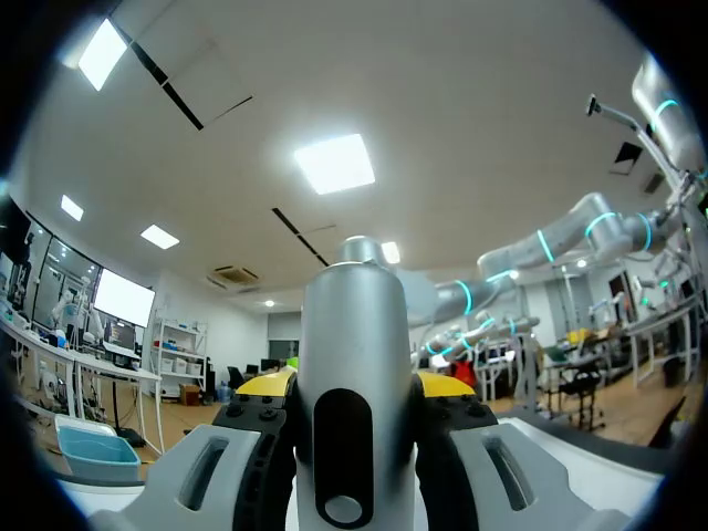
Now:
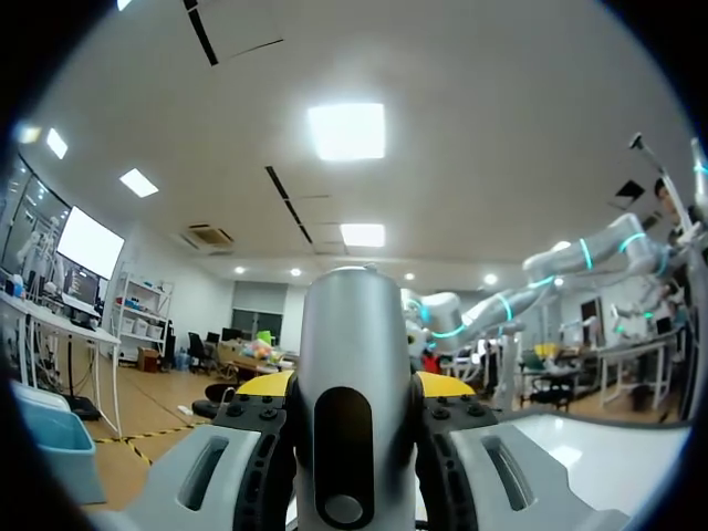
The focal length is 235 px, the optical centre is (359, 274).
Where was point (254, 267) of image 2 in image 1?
[283, 298]
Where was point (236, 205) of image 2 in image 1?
[253, 245]
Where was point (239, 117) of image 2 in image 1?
[236, 170]
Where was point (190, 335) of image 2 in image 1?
[229, 369]
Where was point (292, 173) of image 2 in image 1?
[296, 210]
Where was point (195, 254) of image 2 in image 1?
[224, 294]
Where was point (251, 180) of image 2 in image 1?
[262, 222]
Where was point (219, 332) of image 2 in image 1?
[258, 363]
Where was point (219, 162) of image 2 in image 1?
[229, 210]
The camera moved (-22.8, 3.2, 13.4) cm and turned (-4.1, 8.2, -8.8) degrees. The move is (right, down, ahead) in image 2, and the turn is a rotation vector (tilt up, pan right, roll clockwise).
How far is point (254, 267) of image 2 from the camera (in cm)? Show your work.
Same point in image 1: (283, 298)
Lens distortion: too large to triangulate
Estimated depth ≈ 459.8 cm
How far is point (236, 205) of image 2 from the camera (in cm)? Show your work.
Same point in image 1: (253, 245)
Lens distortion: too large to triangulate
Estimated depth ≈ 271.3 cm
